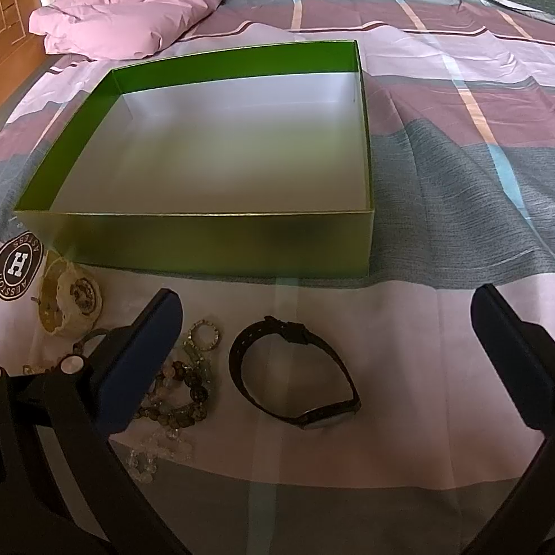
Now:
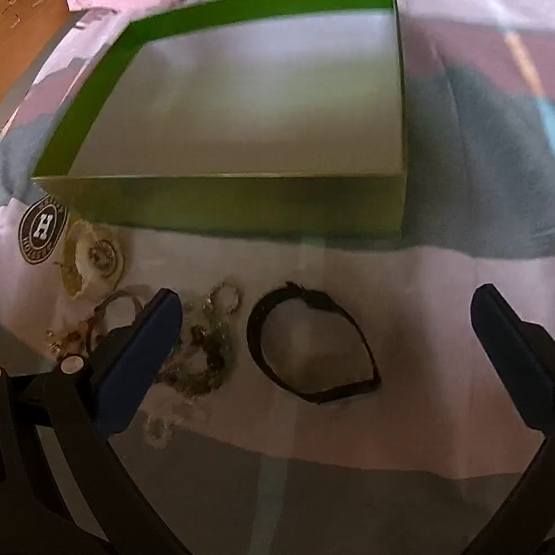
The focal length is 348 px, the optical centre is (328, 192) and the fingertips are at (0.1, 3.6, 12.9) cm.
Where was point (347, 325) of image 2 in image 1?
[323, 354]
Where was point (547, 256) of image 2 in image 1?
[504, 282]
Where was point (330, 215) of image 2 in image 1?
[303, 254]
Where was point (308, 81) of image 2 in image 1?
[277, 136]
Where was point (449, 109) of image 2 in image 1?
[407, 161]
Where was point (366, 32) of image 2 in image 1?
[331, 90]
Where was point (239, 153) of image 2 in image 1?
[214, 200]
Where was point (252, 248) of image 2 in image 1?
[229, 287]
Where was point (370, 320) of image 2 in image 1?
[345, 349]
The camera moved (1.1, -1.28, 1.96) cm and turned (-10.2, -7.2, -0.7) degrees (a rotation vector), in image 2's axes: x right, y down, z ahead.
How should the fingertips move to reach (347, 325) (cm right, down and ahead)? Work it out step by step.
Same point in image 1: (323, 354)
Lens distortion: too large to triangulate
Estimated depth ≈ 18.9 cm
Right of the camera ≈ 1.1 cm
Down from the camera ≈ 7.6 cm
Offset = (right, down, depth) - fingertips = (1.1, 7.6, 18.9) - (0.1, 3.6, 12.9) = (1.0, 4.0, 6.0) cm
Between the fingers? no
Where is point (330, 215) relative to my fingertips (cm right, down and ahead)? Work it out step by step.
Same point in image 1: (303, 254)
Lens distortion: small
With the camera's turn undone = (303, 254) rotated by (10.2, 7.2, 0.7) degrees = (347, 191)
Parallax in y = 191 - 215 = -24 px
Pixels from centre = 191 - 192 = -1 px
Depth = (focal length × move down - pixels from centre × move ahead) / parallax = (348 × (-1.28) - (-1) × 1.96) / (-24) = (-445.44 - (-1.96)) / (-24) = -443.48 / (-24) = 18.5 cm
Right of the camera = (x - centre x) × depth / focal length = (330 - 328) × 18.5 / 348 = 0.1 cm
Down from the camera = (y - centre y) × depth / focal length = (215 - 192) × 18.5 / 348 = 1.2 cm
Offset = (right, down, depth) - fingertips = (0.1, 1.2, 18.5) - (0.1, 3.6, 12.9) = (0.0, -2.4, 5.6) cm
Between the fingers? no
